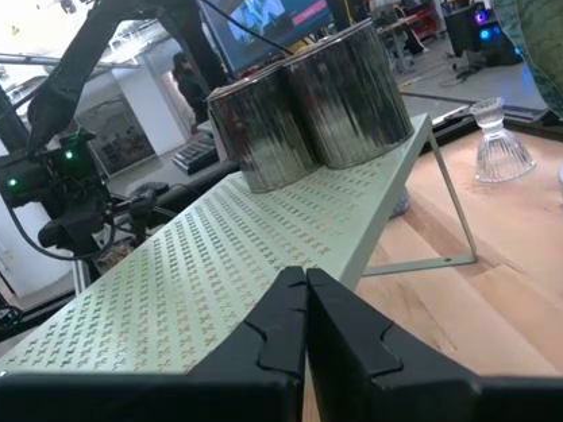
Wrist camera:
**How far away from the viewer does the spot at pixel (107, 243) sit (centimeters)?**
72.8

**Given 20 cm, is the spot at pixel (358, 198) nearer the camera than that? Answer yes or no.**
No

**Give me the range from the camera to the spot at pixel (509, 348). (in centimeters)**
32.0

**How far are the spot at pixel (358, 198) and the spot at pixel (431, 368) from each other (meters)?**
0.215

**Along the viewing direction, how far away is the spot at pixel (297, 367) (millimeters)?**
61

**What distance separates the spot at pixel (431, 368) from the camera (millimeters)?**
61

